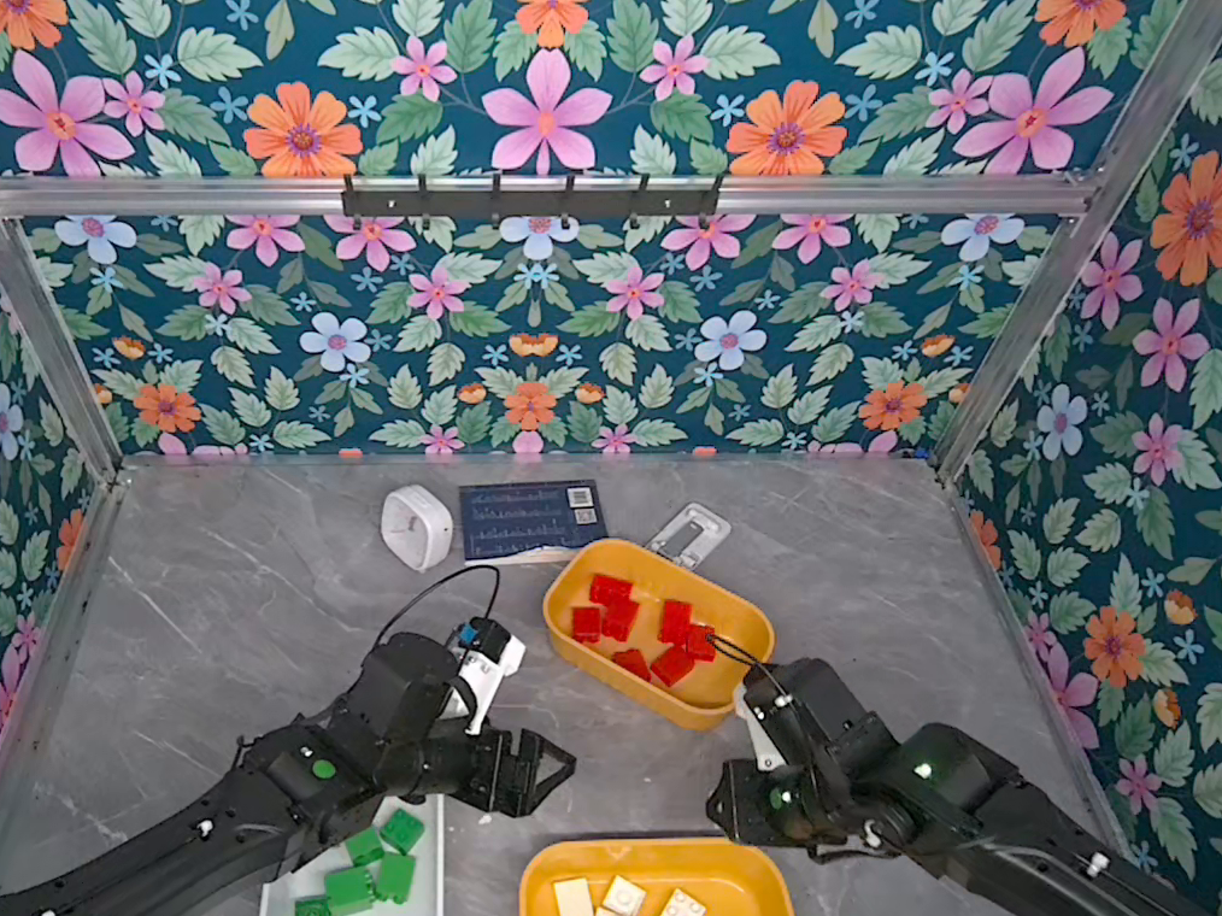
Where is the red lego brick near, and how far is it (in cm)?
(669, 664), 100.9 cm
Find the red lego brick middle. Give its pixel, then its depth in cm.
(675, 616), 103.5 cm
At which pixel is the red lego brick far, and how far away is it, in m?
(614, 596), 1.052 m
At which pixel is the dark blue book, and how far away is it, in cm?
(500, 523), 113.9 cm
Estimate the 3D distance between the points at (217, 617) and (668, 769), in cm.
55.3
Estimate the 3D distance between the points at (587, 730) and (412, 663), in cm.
40.2
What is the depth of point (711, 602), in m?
1.02
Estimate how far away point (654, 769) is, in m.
0.94
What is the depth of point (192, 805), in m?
0.54
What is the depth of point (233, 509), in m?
1.18
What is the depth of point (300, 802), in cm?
57.3
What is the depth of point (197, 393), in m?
1.17
